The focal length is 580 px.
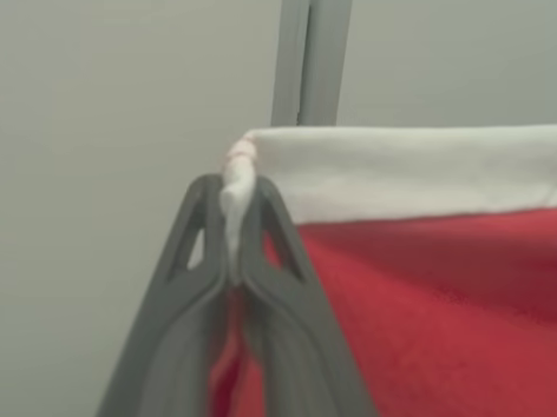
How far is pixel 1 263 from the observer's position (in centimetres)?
48.7

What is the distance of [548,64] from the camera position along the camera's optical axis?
2.110 feet

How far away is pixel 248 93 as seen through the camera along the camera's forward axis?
0.522 metres

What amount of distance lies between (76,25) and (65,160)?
0.373 feet

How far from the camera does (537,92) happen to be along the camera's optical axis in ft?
2.142

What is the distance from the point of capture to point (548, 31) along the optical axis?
2.058 feet

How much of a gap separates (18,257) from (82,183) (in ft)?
0.269

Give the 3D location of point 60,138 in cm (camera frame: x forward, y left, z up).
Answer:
(46.8, 18.0, 5.7)

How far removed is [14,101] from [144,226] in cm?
16.0

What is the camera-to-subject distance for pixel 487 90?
0.627m

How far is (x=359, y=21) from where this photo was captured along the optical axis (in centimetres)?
54.3

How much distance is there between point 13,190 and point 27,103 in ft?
0.244

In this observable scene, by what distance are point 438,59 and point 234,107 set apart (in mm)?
225

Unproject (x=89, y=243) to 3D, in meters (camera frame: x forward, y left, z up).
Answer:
(0.513, 0.166, -0.031)

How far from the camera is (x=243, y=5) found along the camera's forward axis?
488 mm

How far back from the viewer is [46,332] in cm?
52.9

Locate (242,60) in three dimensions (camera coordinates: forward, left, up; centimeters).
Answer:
(50.7, 3.2, 13.1)

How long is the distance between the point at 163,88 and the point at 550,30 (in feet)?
1.412
